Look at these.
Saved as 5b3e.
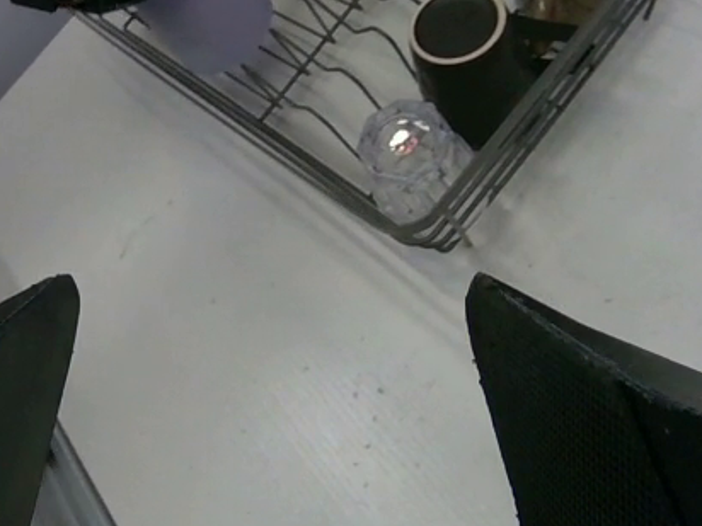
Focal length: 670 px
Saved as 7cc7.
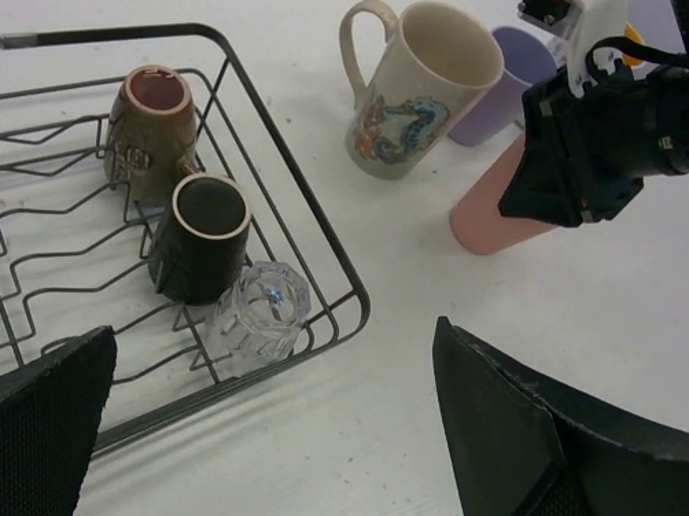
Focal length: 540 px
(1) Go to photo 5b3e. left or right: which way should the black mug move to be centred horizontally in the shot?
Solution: left
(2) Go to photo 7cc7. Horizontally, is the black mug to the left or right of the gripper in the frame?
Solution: left
